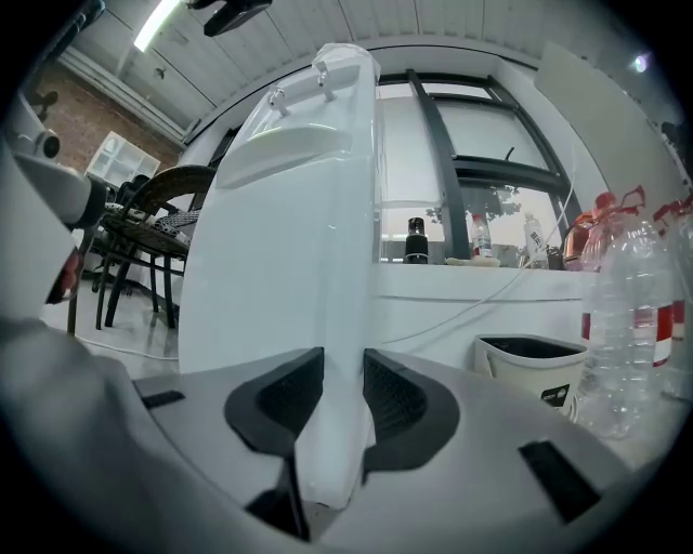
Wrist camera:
Q1. How far does the spot located at (265, 303) lie from the point of view of this shot (meters)? A rough figure will do.
A1. About 0.14 m

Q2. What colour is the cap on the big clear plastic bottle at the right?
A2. The cap is red.

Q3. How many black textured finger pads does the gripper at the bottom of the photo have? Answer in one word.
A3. Two

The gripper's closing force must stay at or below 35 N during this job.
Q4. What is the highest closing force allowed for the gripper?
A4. 35 N

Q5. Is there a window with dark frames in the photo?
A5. Yes, there is a window with dark frames.

Q6. What's the z-distance of the point at (421, 159) from the camera (meters)? A rough figure will do.
A6. About 0.83 m

